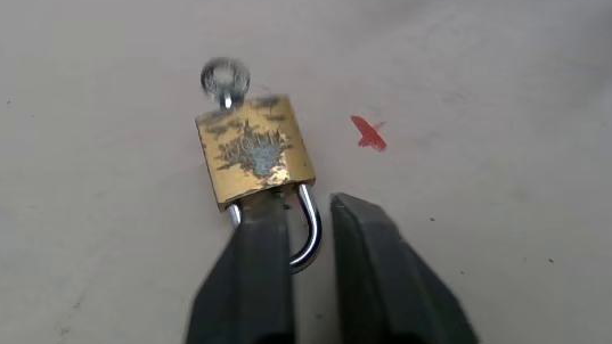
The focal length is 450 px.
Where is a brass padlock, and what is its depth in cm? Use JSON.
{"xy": [254, 150], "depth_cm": 11.4}
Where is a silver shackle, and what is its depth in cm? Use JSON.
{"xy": [309, 239], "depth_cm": 10.6}
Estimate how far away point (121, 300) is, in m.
0.105
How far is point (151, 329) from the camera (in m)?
0.100
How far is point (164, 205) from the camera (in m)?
0.123
